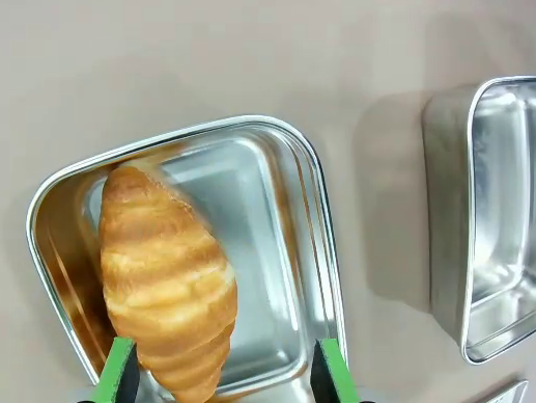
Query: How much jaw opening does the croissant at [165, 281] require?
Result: 6.7 centimeters.
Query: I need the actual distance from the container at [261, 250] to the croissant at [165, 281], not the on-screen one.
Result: 6.7 centimeters.
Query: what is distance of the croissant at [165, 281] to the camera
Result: 17.3 centimeters.
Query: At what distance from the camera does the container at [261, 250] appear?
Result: 21.7 centimeters.
